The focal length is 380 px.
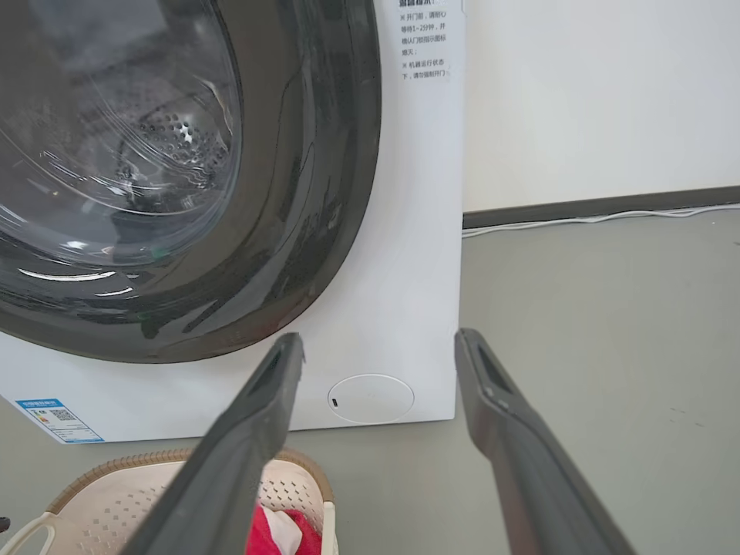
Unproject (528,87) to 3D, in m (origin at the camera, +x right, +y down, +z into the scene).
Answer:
(0.337, -0.404, 0.825)

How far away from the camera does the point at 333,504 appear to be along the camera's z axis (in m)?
0.322

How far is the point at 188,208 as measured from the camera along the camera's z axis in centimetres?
34.3

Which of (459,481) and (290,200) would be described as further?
(459,481)

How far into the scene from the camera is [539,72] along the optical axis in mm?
808

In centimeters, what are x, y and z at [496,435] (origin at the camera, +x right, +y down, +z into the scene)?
(2.6, 3.3, 7.5)

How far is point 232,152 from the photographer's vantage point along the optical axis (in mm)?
300

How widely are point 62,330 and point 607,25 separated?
102.8 centimetres

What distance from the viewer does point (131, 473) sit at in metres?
0.402

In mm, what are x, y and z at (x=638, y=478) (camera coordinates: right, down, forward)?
(334, 249, 436)

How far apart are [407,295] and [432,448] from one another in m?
0.251

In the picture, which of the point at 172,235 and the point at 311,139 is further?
the point at 172,235

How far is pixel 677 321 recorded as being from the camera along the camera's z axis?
0.647 metres

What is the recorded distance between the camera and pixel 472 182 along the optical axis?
0.950 meters

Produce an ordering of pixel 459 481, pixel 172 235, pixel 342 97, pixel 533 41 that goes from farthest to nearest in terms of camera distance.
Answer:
pixel 533 41
pixel 459 481
pixel 172 235
pixel 342 97

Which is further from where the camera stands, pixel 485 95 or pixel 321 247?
pixel 485 95

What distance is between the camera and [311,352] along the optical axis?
1.457 ft

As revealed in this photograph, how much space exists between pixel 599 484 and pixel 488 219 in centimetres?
68.9

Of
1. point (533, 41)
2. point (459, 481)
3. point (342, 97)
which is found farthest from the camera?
point (533, 41)

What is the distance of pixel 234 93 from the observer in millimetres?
269

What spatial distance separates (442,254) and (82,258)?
340 millimetres

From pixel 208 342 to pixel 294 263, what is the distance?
0.137 meters

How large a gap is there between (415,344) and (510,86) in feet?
2.183
